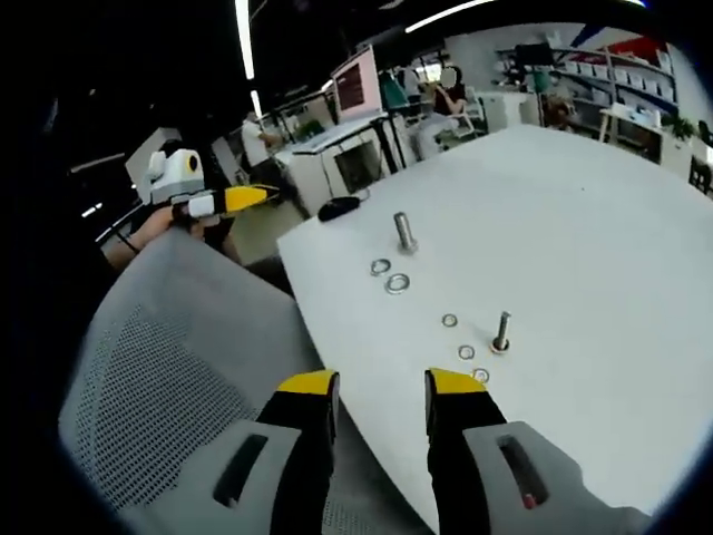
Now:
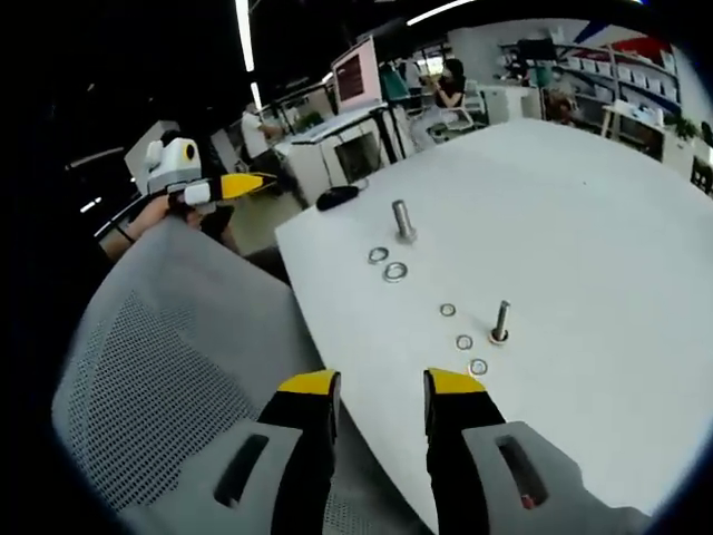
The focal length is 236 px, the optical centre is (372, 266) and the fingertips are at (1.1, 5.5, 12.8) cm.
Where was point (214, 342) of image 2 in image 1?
[217, 352]
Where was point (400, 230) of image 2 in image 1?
[402, 241]
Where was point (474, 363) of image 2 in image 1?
[476, 372]
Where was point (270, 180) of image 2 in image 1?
[272, 192]
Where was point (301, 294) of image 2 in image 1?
[304, 306]
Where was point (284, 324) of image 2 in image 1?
[287, 336]
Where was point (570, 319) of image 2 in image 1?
[570, 326]
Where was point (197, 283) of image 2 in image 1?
[201, 295]
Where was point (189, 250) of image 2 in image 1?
[193, 260]
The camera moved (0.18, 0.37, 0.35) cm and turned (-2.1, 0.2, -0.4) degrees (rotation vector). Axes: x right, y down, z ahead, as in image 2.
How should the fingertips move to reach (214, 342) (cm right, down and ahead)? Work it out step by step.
Match in image 1: (217, 352)
Lens distortion: too large to triangulate
Depth by eye ≈ 17.6 cm
Right of the camera ≈ -14.8 cm
Down from the camera ≈ 7.2 cm
From the fingertips = (right, down, depth) − fingertips = (-14.8, 7.2, 17.6) − (1.1, 5.5, 12.8) = (-15.9, 1.7, 4.8) cm
Is that point where the fingertips would close? no
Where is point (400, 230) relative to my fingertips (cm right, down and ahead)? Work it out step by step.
Match in image 1: (402, 241)
Lens distortion: small
Without the rotation = (402, 241) rotated by (2.1, -0.2, 0.4) degrees = (402, 232)
Disparity in x = 402 − 400 = 2 px, too small to triangulate
Depth by eye ≈ 35.7 cm
Right of the camera ≈ 4.4 cm
Down from the camera ≈ -5.6 cm
From the fingertips = (right, down, depth) − fingertips = (4.4, -5.6, 35.7) − (1.1, 5.5, 12.8) = (3.3, -11.1, 22.9) cm
Is that point where the fingertips would close? no
